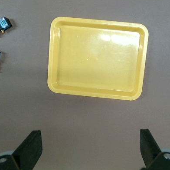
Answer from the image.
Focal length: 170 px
Operator: how far is the yellow tray at (97,61) in front of gripper along the direction its pointing
Tell me briefly.
Robot: Still 0.448 meters.
